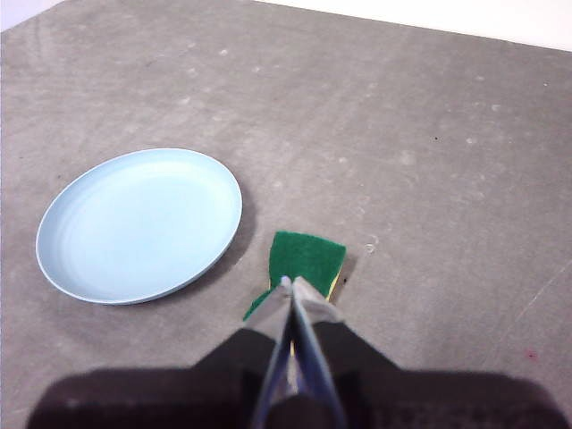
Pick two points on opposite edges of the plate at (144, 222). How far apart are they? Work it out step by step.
True span ≈ 20.1 cm
Opposite edges: (38, 260), (239, 193)
Apparent span = sqrt((239 - 38)^2 + (260 - 193)^2) = 212 px
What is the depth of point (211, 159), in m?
0.454
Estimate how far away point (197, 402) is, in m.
0.053
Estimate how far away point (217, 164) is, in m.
0.450
